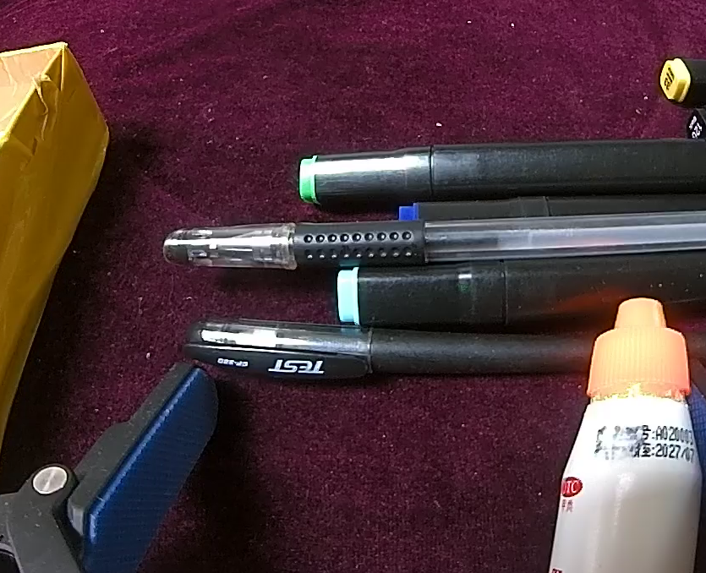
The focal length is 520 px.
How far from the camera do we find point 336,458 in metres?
0.11

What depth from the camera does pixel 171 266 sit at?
140 millimetres

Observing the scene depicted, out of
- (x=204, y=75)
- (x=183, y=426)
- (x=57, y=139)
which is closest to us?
(x=183, y=426)

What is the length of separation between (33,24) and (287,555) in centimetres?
30.3

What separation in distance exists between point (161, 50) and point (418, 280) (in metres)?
0.16

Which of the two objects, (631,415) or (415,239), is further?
(415,239)

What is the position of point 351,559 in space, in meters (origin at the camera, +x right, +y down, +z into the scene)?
(-0.002, 0.058, 0.099)

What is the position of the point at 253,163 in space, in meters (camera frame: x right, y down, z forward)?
(-0.031, -0.037, 0.155)

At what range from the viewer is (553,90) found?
0.512 feet

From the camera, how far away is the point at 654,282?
0.10 metres

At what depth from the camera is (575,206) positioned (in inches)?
4.40

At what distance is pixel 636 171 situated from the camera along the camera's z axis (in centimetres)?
11.2

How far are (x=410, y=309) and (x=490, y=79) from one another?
0.313ft

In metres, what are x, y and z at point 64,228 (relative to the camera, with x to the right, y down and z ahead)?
(-0.090, -0.015, 0.142)

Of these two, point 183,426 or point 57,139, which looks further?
point 57,139

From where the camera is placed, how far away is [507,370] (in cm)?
11.1

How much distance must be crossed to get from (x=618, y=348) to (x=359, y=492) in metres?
0.06

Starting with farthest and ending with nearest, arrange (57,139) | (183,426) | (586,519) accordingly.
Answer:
(57,139)
(183,426)
(586,519)

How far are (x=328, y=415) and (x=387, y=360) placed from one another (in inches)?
0.75

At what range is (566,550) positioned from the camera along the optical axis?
0.259 ft

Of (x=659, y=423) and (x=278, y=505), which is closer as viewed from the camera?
(x=659, y=423)

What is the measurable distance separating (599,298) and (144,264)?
120 millimetres

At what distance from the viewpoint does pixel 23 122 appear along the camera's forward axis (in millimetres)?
121
